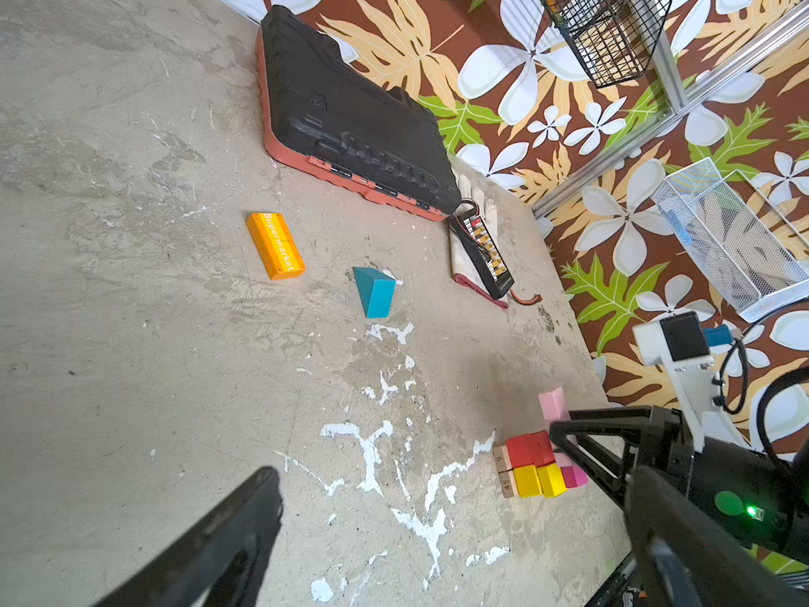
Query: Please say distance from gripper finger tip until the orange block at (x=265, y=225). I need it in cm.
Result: 29.3 centimetres.
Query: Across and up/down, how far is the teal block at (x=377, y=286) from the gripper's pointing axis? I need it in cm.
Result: Left by 7.5 centimetres, down by 7.2 centimetres.
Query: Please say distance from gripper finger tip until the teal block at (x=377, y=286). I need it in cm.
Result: 28.7 centimetres.
